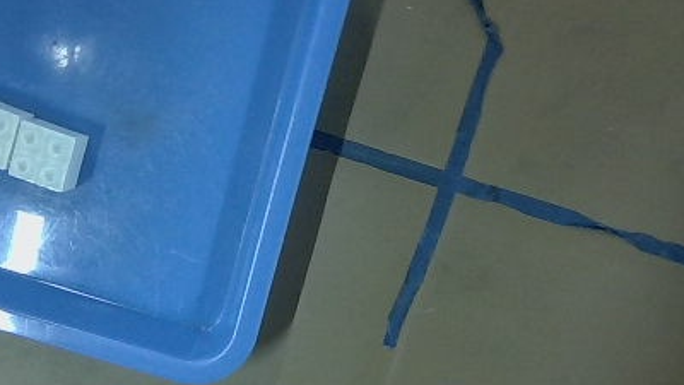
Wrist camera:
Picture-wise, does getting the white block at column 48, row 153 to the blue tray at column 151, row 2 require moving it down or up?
up
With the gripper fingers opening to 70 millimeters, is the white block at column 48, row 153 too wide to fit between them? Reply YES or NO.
NO
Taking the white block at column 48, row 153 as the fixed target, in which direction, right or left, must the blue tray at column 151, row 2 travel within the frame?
left
